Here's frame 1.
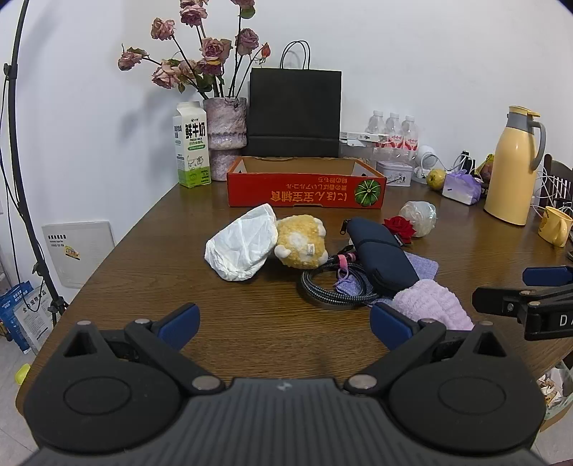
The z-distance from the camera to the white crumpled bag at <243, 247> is 0.296 m.
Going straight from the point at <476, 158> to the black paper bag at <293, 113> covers 0.795 m.
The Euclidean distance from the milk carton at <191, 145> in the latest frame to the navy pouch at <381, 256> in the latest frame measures 0.567 m.
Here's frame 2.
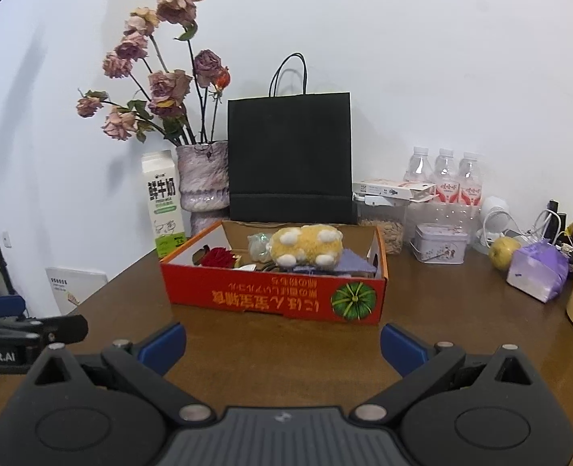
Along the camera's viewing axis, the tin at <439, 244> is 0.536 m out.
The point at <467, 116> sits 0.563 m from the camera.
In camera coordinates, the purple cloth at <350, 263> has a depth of 0.457 m.
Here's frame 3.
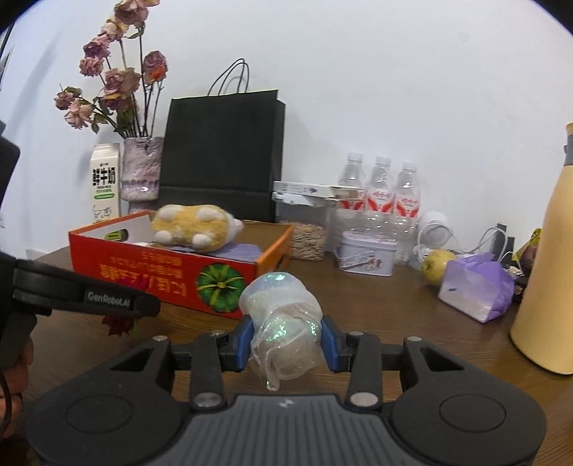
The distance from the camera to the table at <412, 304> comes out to 0.363 m.
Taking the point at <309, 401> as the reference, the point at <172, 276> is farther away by 0.232 m.
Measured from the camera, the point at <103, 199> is 0.497 m away.
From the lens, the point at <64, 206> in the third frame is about 0.708 m away.
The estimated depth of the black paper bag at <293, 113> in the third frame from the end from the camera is 0.674 m.
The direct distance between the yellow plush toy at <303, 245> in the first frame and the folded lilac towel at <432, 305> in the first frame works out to 0.139 m.
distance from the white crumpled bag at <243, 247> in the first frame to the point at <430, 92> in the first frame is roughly 0.902 m
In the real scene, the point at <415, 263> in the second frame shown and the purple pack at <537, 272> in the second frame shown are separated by 0.252 m, point to point.
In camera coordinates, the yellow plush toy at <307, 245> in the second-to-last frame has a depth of 0.398 m.
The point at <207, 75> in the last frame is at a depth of 0.532 m.
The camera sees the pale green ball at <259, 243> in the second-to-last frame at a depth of 0.559 m.
